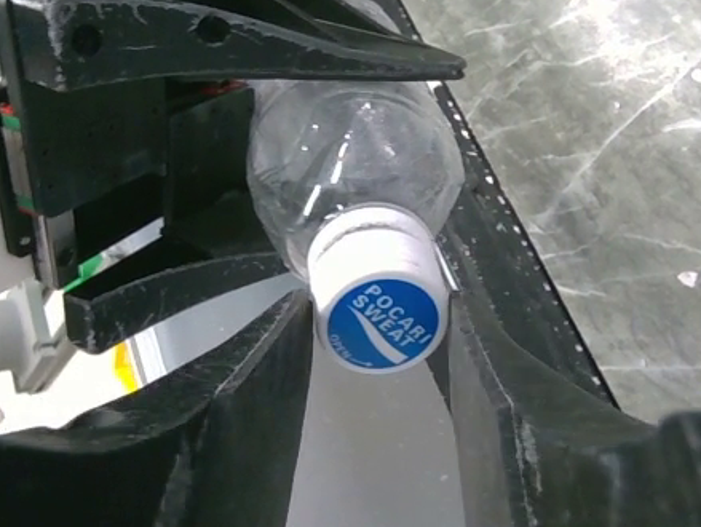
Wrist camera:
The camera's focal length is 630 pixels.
Question: depth from camera for the spot at pixel (470, 227)
[A] 8 in
[B] 35 in
[C] 17 in
[D] 74 in
Answer: [C] 17 in

Question: The spot at pixel (430, 291) vs the spot at pixel (211, 158), which is nearer the lens?
[A] the spot at pixel (430, 291)
[B] the spot at pixel (211, 158)
Answer: [A] the spot at pixel (430, 291)

Question: How long would a straight line from the spot at pixel (492, 443) to the spot at pixel (211, 158) be?
[A] 4 in
[B] 7 in
[C] 2 in
Answer: [B] 7 in

Question: What depth would a depth sensor at the camera report for the spot at pixel (232, 158)?
[A] 20 in
[B] 9 in
Answer: [B] 9 in

Question: Given the spot at pixel (575, 47) and the spot at pixel (492, 443), return the one farther from the camera.
[A] the spot at pixel (575, 47)
[B] the spot at pixel (492, 443)
Answer: [A] the spot at pixel (575, 47)

